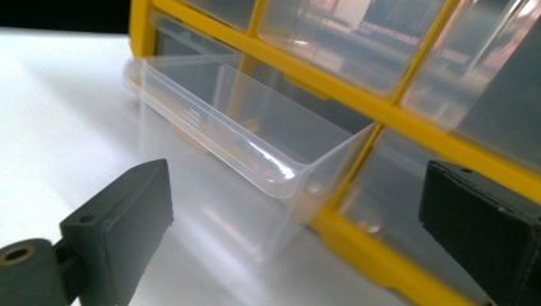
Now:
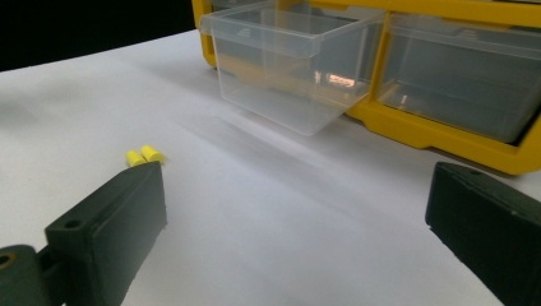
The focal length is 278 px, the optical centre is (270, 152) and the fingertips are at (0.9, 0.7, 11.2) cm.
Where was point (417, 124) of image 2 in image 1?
[381, 258]
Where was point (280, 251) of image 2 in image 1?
out of view
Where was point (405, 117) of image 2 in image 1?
[370, 245]
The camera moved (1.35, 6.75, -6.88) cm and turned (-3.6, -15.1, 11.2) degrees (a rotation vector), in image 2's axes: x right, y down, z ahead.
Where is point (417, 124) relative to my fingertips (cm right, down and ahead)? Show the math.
In image 1: (381, 258)
Lens distortion: small
Without the rotation = (381, 258) rotated by (3.6, 15.1, -11.2) degrees = (495, 220)
Disparity in y = 220 − 124 = 96 px
Pixels from centre = 220 − 152 = 68 px
Depth = (focal length × move down − pixels from centre × move ahead) ÷ disparity = (278 × 6.75 − 68 × (-6.88)) ÷ 96 = (1876.5 − (-467.84)) ÷ 96 = 2344.34 ÷ 96 = 24.4 cm
Right of the camera = (x − centre x) × depth ÷ focal length = (417 − 270) × 24.4 ÷ 278 = 12.9 cm
Down from the camera = (y − centre y) × depth ÷ focal length = (124 − 152) × 24.4 ÷ 278 = -2.5 cm
From the fingertips = (right, down, depth) − fingertips = (12.9, -2.5, 24.4) − (0.9, 0.7, 11.2) = (12.0, -3.2, 13.2) cm
Between the fingers? no
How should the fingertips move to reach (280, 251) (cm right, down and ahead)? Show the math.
In image 1: out of view, so can't triangulate
Depth by eye ≈ 16.9 cm
Right of the camera = (x − centre x) × depth ÷ focal length = (280 − 270) × 16.9 ÷ 278 = 0.6 cm
Down from the camera = (y − centre y) × depth ÷ focal length = (251 − 152) × 16.9 ÷ 278 = 6.0 cm
From the fingertips = (right, down, depth) − fingertips = (0.6, 6.0, 16.9) − (0.9, 0.7, 11.2) = (-0.3, 5.3, 5.7) cm
Between the fingers? no
